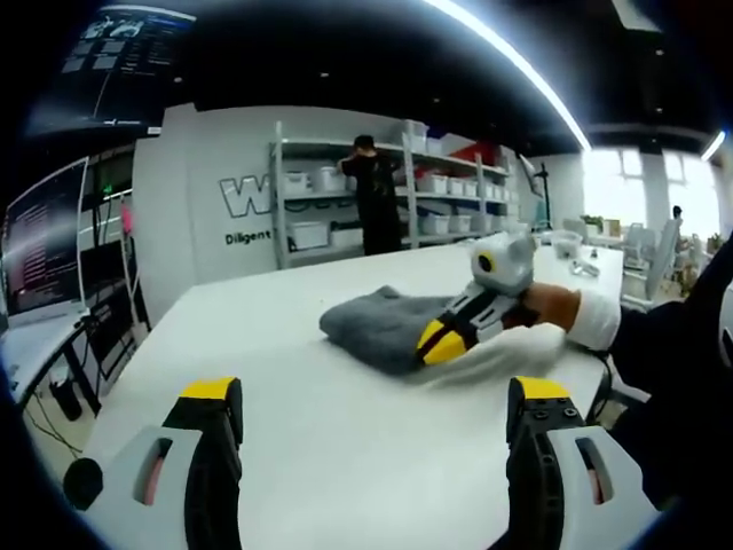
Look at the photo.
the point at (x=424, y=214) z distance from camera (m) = 3.68
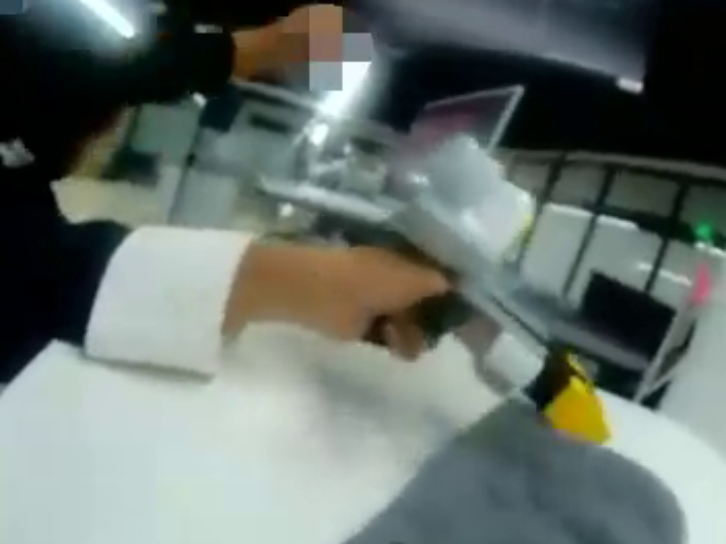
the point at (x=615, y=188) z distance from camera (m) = 3.88
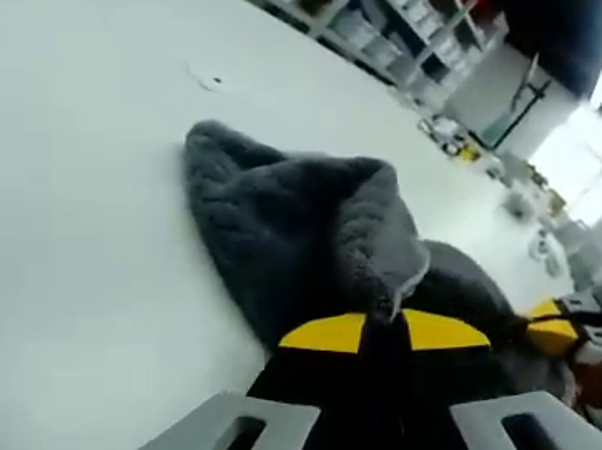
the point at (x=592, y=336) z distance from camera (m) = 0.21
